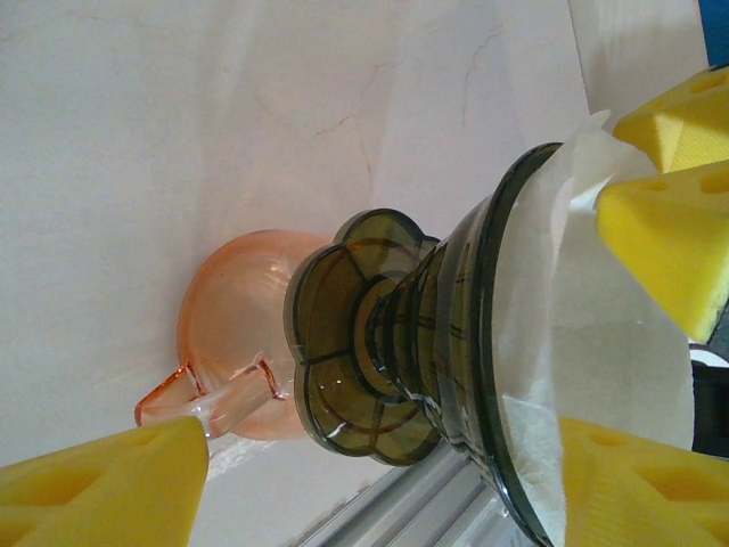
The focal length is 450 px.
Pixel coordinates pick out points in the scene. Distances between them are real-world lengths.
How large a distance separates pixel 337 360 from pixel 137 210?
0.119 m

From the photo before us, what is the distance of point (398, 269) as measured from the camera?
0.175 m

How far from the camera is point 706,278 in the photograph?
0.315 feet

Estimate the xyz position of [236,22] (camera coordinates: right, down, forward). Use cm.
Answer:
(-7.1, -13.8, 24.4)

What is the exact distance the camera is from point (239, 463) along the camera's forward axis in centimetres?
21.9

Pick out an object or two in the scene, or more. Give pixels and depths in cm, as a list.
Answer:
- cup (228,319): 21.7 cm
- worktop (228,113): 23.5 cm
- filter (570,331): 10.9 cm
- dripper (444,331): 10.5 cm

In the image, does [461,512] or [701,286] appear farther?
[461,512]

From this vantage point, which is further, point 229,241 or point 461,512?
point 461,512

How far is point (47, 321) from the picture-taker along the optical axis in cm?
17.2

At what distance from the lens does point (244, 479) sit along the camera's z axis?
0.220m

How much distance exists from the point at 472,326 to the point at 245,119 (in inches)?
7.78

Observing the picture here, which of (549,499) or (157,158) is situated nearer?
(549,499)

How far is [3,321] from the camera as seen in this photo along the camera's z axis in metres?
0.164

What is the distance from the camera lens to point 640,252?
0.354 feet

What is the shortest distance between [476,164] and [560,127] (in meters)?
0.204

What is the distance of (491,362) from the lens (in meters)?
0.086

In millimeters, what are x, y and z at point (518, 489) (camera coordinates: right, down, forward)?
(30, 42, 86)
